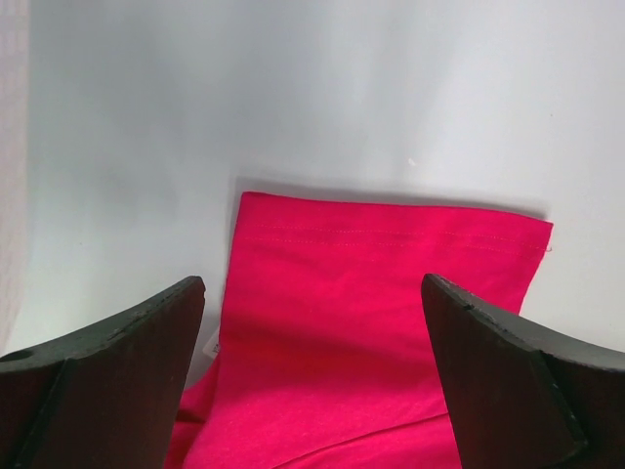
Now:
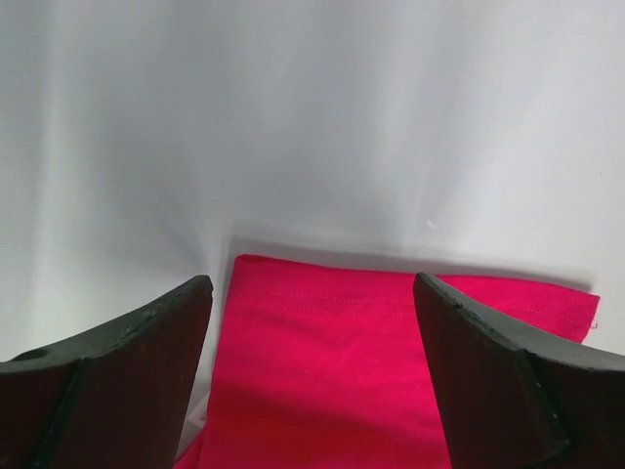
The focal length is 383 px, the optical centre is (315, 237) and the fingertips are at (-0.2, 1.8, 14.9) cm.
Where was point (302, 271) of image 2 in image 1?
[299, 206]
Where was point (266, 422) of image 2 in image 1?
[271, 351]
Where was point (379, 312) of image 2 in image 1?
[368, 242]
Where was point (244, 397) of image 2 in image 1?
[251, 327]
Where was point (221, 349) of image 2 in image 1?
[229, 283]
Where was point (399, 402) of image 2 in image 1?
[389, 327]
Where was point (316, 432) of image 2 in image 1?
[316, 358]
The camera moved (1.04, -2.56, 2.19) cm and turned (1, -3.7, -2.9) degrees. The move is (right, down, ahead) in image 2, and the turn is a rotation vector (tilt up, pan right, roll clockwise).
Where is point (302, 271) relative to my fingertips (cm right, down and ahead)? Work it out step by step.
In image 1: (299, 206)
Lens distortion: small
Without the rotation = (299, 206) rotated by (-1, 3.7, 2.9) degrees = (325, 213)
Disparity in y = 213 - 271 = -58 px
Pixels from centre = 213 - 237 = -24 px
Depth = (focal length * move down - pixels from centre * move ahead) / disparity = (383 * (-2.56) - (-24) * 2.19) / (-58) = (-980.48 - (-52.56)) / (-58) = -927.92 / (-58) = 16.0 cm
Right of the camera = (x - centre x) * depth / focal length = (302 - 315) * 16.0 / 383 = -0.5 cm
Down from the camera = (y - centre y) * depth / focal length = (271 - 237) * 16.0 / 383 = 1.4 cm
From the fingertips = (right, down, depth) - fingertips = (-0.5, 1.4, 16.0) - (-0.2, 1.8, 14.9) = (-0.3, -0.4, 1.1) cm
Would the fingertips close on that exact spot? maybe
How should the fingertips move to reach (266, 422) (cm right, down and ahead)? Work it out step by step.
In image 1: (271, 351)
Lens distortion: small
Without the rotation = (271, 351) rotated by (-1, 3.7, 2.9) degrees = (290, 356)
Disparity in y = 356 - 422 = -66 px
Pixels from centre = 356 - 237 = 119 px
Depth = (focal length * move down - pixels from centre * move ahead) / disparity = (383 * (-2.56) - 119 * 2.19) / (-66) = (-980.48 - 260.61) / (-66) = -1241.09 / (-66) = 18.8 cm
Right of the camera ~ -2.5 cm
Down from the camera ~ 9.2 cm
From the fingertips = (right, down, depth) - fingertips = (-2.5, 9.2, 18.8) - (-0.2, 1.8, 14.9) = (-2.3, 7.4, 3.9) cm
Would the fingertips close on that exact spot? no
